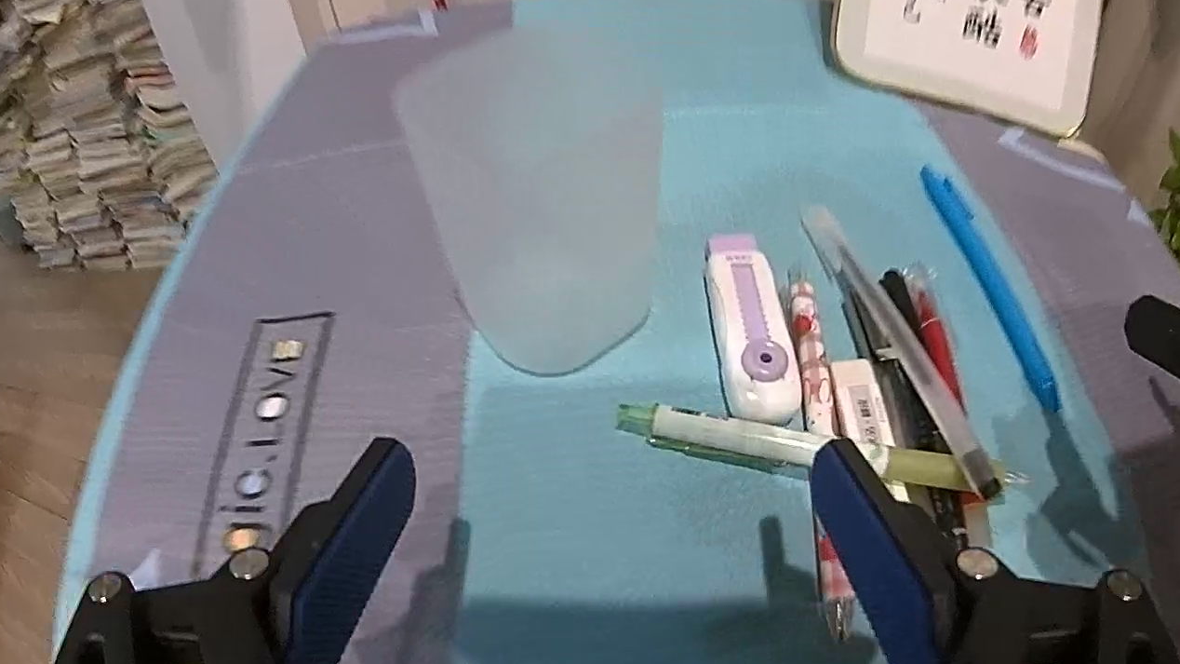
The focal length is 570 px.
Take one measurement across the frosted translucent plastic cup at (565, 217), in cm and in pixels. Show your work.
Physical size ≈ 11.5 cm
Edge pixels: (502, 34), (611, 350)
Apparent size = sqrt((611 - 502)^2 + (350 - 34)^2) = 334 px
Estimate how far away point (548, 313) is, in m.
0.18
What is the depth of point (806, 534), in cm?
16.4
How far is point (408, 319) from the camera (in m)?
0.22
